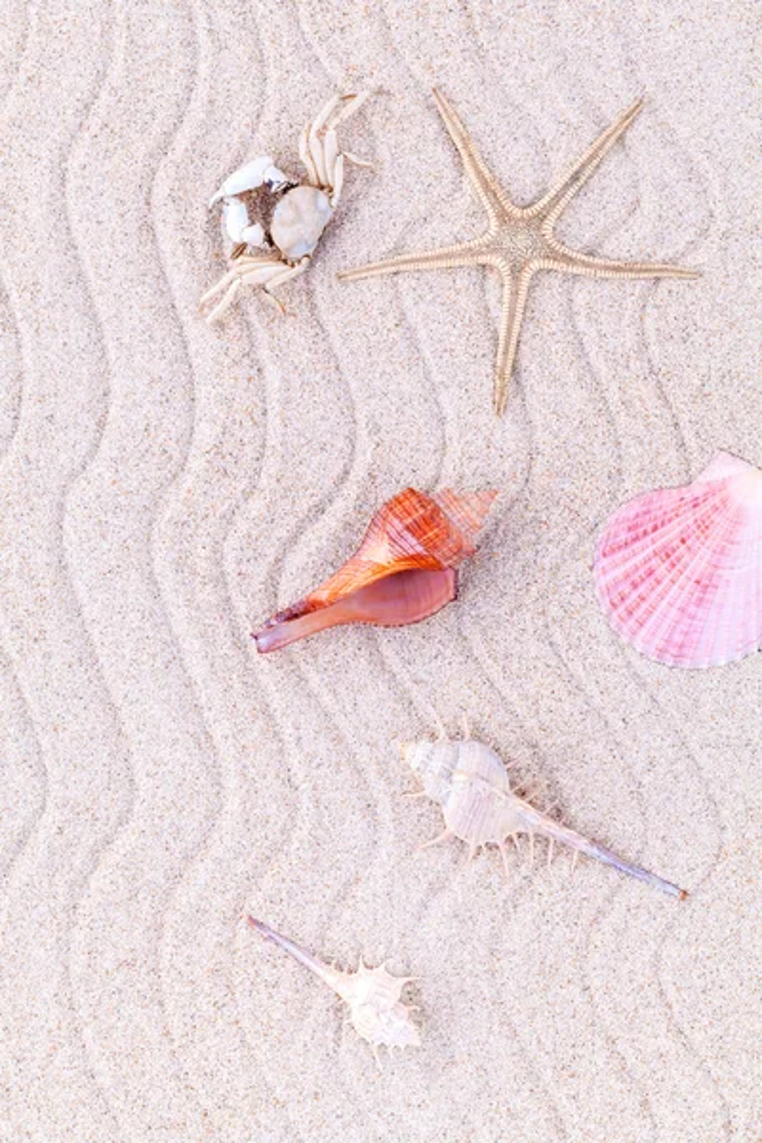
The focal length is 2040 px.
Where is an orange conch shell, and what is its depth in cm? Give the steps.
Position in the image: (391, 568)
Edge pixels: (260, 650), (496, 494)
Apparent size = sqrt((496 - 260)^2 + (650 - 494)^2) = 283 px
True size: about 9.8 cm
Distance = focal length * true size / apparent size = 2040 * 9.8 / 283 = 70.6 cm
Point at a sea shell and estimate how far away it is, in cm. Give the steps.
Position in the image: (498, 806)
Edge pixels: (402, 753), (684, 894)
Apparent size = sqrt((684 - 402)^2 + (894 - 753)^2) = 315 px
True size: about 11.0 cm
Distance = focal length * true size / apparent size = 2040 * 11.0 / 315 = 71.2 cm
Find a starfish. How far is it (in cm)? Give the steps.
Position in the image: (522, 237)
Edge pixels: (343, 279), (641, 107)
Apparent size = sqrt((641 - 343)^2 + (279 - 107)^2) = 344 px
True size: about 12.0 cm
Distance = focal length * true size / apparent size = 2040 * 12.0 / 344 = 71.2 cm
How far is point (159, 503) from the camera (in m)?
0.720
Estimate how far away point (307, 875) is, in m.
0.723
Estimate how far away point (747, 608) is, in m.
0.711
